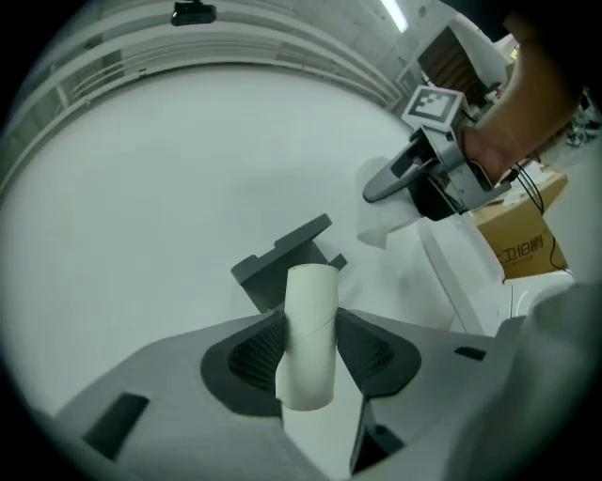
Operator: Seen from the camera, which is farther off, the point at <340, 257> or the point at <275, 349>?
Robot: point at <340, 257>
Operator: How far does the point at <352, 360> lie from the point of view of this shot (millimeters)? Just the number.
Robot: 84
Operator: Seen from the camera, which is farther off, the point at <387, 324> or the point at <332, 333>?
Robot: point at <332, 333>
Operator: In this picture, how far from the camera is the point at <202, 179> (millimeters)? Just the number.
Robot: 265
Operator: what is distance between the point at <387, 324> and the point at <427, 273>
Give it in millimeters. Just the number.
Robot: 570
